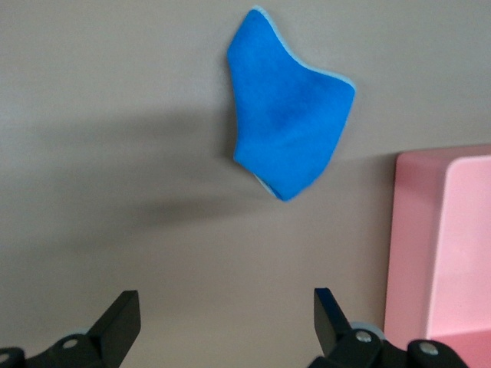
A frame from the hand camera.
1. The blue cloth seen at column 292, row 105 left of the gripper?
no
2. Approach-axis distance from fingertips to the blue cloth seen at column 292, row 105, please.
0.159 m
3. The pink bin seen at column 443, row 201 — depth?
0.297 m
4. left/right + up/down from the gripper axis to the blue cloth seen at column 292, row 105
right by 0.059 m, then up by 0.125 m
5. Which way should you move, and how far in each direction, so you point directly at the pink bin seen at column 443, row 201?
right by 0.210 m, then up by 0.028 m
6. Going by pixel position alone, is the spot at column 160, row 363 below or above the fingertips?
below
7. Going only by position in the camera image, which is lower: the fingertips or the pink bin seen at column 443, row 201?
the fingertips
